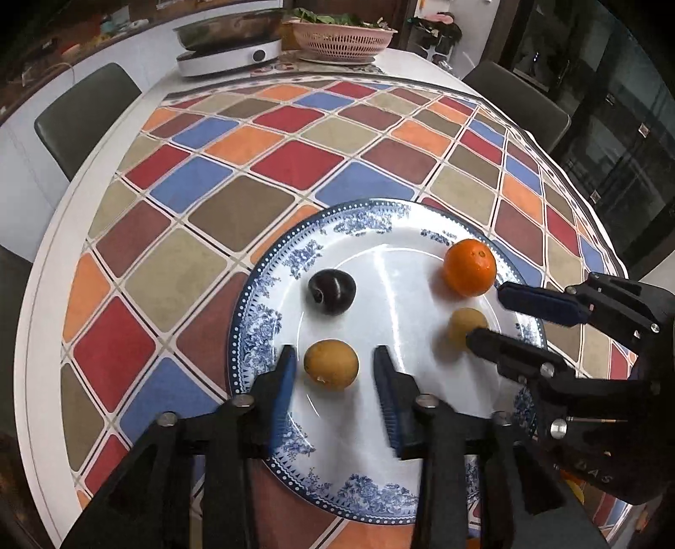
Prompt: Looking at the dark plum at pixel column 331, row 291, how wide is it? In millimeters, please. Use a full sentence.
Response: The real-world width of the dark plum at pixel column 331, row 291 is close to 26 mm.

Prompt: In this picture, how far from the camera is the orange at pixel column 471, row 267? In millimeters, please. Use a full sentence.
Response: The orange at pixel column 471, row 267 has a depth from the camera of 148 mm.

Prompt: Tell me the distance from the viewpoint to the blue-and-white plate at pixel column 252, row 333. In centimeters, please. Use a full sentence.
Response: The depth of the blue-and-white plate at pixel column 252, row 333 is 14 cm.

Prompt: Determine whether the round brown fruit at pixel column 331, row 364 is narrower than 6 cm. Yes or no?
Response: Yes

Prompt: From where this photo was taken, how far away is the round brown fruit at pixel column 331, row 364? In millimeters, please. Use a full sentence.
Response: Looking through the camera, the round brown fruit at pixel column 331, row 364 is about 107 mm away.

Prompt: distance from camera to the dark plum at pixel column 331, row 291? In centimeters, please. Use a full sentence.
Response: Seen from the camera, the dark plum at pixel column 331, row 291 lies at a depth of 14 cm.

